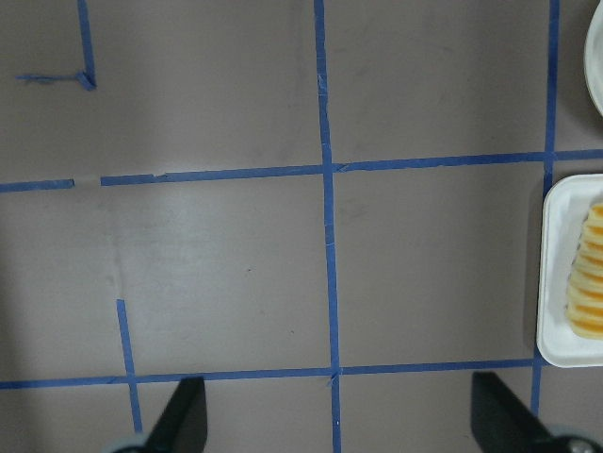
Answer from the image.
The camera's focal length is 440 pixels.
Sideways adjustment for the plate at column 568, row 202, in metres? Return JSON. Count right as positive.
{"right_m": 0.274}
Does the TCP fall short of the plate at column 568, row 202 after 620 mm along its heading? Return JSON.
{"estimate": false}
